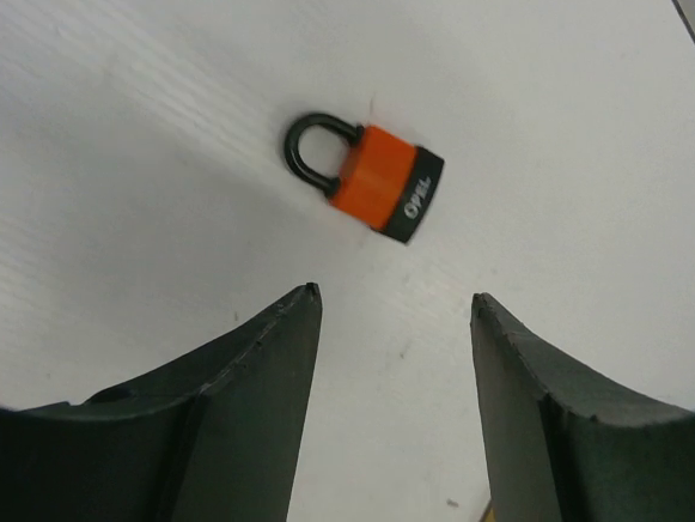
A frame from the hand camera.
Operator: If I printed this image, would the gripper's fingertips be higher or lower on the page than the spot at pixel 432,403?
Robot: Higher.
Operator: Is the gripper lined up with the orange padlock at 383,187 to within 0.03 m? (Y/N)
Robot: N.
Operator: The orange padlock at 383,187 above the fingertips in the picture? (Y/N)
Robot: Y.
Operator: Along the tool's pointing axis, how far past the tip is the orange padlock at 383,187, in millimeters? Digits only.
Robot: 85
